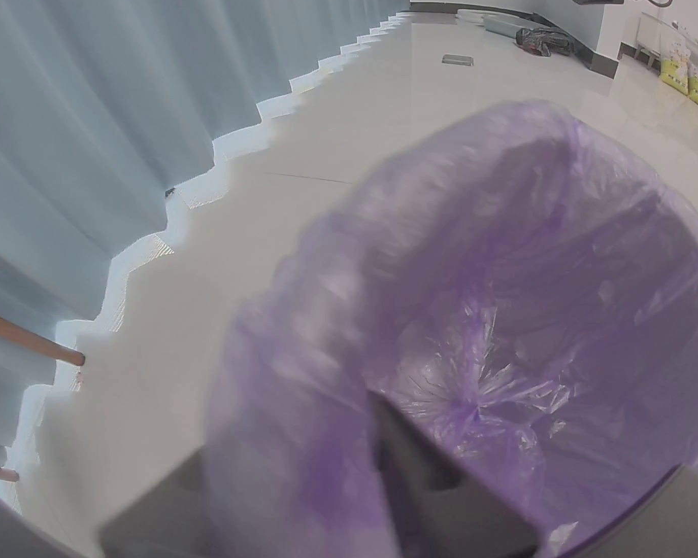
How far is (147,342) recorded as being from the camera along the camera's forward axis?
0.338m

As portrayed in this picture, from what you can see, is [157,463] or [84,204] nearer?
[157,463]

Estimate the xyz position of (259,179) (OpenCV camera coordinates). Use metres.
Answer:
(-0.185, -0.210, 0.507)

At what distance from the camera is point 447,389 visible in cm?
14.9

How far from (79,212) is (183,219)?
0.687ft

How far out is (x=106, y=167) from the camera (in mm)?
278

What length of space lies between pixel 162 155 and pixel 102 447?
53.5 centimetres

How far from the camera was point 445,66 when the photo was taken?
74.1 cm

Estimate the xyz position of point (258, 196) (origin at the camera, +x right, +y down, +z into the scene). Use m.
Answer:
(-0.176, -0.162, 0.480)

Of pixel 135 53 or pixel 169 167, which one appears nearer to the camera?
pixel 135 53

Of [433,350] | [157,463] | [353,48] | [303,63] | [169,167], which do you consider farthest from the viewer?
[353,48]

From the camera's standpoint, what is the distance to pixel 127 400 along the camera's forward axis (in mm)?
288

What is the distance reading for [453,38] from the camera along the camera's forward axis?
3.180 ft

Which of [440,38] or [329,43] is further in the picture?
[440,38]

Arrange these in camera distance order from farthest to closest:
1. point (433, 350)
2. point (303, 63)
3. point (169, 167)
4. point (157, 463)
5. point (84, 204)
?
point (303, 63) > point (169, 167) > point (84, 204) > point (157, 463) > point (433, 350)

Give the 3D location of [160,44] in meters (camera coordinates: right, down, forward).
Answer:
(-0.361, -0.469, 0.319)

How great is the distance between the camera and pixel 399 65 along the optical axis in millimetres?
766

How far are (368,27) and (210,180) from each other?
3.948ft

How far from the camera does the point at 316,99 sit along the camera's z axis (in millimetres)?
674

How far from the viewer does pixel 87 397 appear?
0.288 metres

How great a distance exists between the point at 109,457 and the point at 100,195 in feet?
1.351

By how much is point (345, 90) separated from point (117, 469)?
1014 mm

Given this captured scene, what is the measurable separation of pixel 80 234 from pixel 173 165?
0.231 metres
